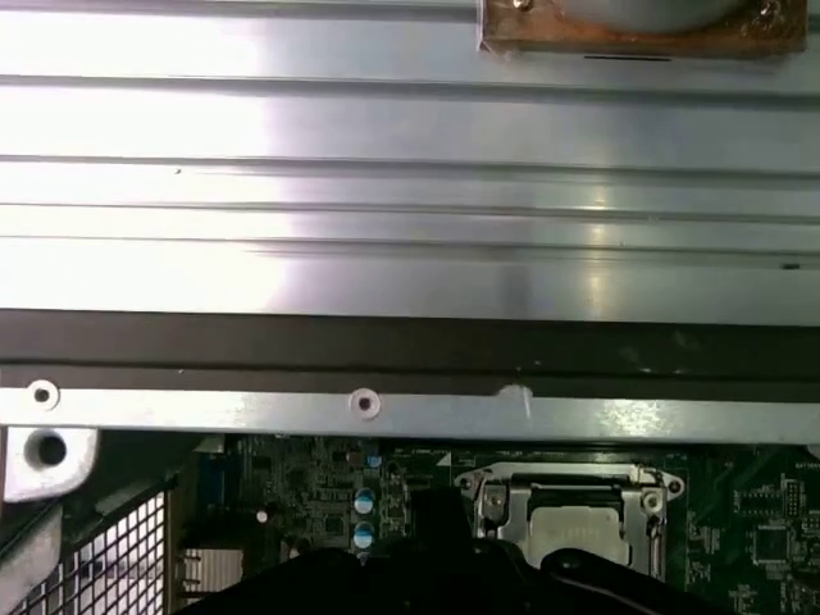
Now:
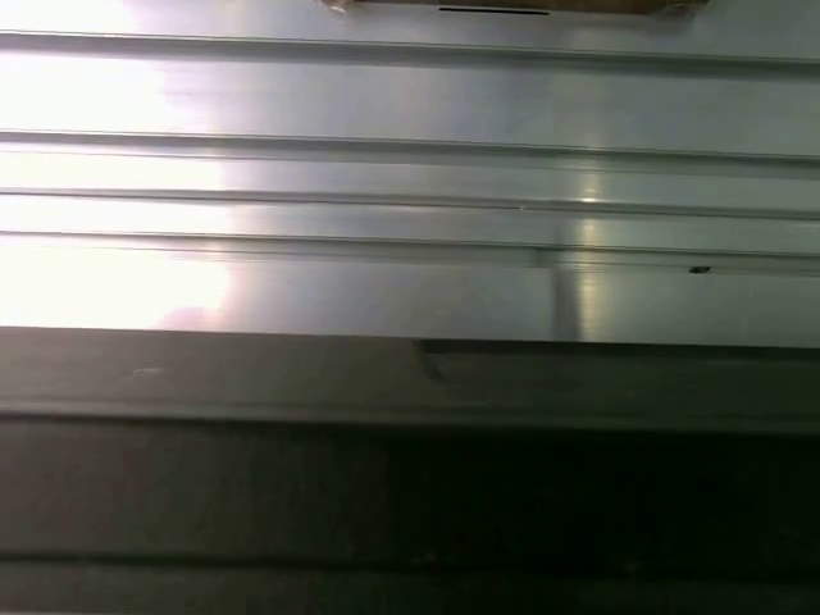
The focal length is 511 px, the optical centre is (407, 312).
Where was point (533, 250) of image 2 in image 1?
[651, 253]
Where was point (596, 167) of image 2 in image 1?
[703, 185]
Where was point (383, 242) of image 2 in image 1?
[529, 248]
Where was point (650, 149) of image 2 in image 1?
[747, 169]
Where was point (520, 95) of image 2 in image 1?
[642, 127]
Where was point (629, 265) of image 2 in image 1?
[730, 265]
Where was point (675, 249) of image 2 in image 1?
[767, 251]
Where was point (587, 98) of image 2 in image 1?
[696, 128]
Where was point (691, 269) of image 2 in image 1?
[780, 267]
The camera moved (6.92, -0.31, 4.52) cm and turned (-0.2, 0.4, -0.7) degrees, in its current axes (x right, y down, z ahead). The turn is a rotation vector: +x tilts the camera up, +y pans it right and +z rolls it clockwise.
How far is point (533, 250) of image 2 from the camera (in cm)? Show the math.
In image 1: (651, 253)
Lens distortion: small
Corrected for the turn = (651, 253) rotated by (0.2, -0.4, 0.7) degrees = (647, 254)
Disparity in x = 647 − 533 = 114 px
Pixels from centre = 647 − 407 = 240 px
Depth = (focal length × move right − pixels from centre × move ahead) ÷ disparity = (511 × 6.92 − 240 × 4.52) ÷ 114 = (3536.12 − 1084.8) ÷ 114 = 2451.32 ÷ 114 = 21.5 cm
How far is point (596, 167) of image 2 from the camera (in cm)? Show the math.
In image 1: (703, 185)
Lens distortion: small
Corrected for the turn = (703, 185) rotated by (0.2, -0.4, 0.7) degrees = (700, 187)
Disparity in x = 700 − 596 = 104 px
Pixels from centre = 700 − 407 = 293 px
Depth = (focal length × move right − pixels from centre × move ahead) ÷ disparity = (511 × 6.92 − 293 × 4.52) ÷ 104 = (3536.12 − 1324.36) ÷ 104 = 2211.76 ÷ 104 = 21.3 cm
